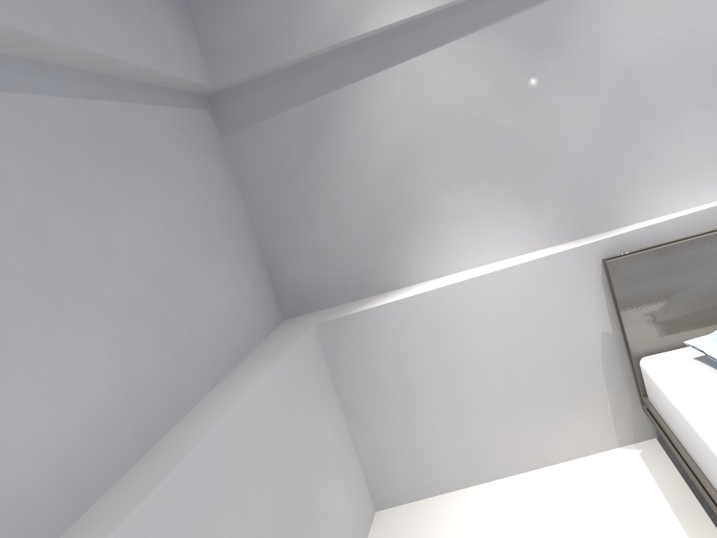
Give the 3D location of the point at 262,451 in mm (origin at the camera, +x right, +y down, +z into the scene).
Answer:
(-300, 572, 1947)

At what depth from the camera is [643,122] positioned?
101 inches

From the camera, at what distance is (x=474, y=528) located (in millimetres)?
2441

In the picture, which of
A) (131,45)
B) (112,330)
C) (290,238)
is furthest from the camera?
(290,238)

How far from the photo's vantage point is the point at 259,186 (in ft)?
9.45

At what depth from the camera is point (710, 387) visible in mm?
2070

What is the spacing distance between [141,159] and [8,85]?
0.57 metres

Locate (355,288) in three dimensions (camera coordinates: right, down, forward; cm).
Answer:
(-1, 9, 290)

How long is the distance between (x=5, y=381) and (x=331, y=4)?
196cm

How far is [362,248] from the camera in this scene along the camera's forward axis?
2.86 meters

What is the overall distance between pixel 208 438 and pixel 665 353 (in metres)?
1.79

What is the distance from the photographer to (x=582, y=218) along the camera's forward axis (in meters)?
2.68

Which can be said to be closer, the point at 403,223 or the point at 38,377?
the point at 38,377

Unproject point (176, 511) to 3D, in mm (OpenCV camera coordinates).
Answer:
(-431, 574, 1473)

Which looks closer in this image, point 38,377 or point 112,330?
point 38,377

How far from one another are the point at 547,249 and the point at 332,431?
120 centimetres

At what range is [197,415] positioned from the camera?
6.20 feet

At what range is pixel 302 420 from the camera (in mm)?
2291

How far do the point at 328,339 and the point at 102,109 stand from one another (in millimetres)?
1275

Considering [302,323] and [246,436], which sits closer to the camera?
[246,436]

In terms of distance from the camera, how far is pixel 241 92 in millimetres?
2810

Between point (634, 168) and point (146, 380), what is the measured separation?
208 centimetres

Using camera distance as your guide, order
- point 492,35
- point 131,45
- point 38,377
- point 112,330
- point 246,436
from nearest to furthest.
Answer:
point 38,377
point 112,330
point 246,436
point 131,45
point 492,35
